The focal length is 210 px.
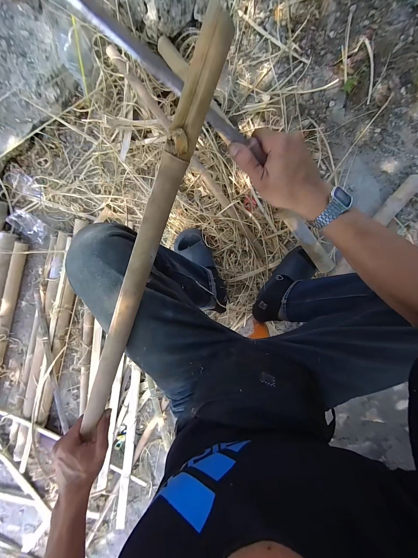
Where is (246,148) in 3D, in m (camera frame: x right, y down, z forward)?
(0.048, -0.168, 0.261)

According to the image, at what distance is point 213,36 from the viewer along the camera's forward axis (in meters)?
0.19

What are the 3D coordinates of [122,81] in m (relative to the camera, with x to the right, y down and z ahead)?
(-0.281, -0.638, 0.658)

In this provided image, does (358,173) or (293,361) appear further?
(358,173)

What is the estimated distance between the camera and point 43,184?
28.43 inches

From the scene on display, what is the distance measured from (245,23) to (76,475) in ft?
4.01

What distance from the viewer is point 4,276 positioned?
0.76 meters

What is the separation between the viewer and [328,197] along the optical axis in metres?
0.27

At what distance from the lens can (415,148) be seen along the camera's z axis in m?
0.73

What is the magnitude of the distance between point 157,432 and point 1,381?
0.62m

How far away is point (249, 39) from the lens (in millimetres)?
648

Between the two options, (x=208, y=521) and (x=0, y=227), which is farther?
(x=0, y=227)

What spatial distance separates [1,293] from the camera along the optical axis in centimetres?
76.3

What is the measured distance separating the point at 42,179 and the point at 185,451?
2.969 ft

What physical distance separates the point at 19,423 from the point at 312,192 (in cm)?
121.1

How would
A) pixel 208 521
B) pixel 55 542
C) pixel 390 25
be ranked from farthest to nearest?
1. pixel 390 25
2. pixel 55 542
3. pixel 208 521

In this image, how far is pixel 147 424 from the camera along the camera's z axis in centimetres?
84.7

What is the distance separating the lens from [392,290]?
0.29 metres

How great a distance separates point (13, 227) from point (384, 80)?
1397mm

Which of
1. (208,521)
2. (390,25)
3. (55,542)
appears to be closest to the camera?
(208,521)

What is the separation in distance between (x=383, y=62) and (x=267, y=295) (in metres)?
0.88

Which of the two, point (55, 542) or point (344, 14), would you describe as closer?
point (55, 542)

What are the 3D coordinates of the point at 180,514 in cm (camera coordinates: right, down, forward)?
(-2.9, 24.9, 23.3)
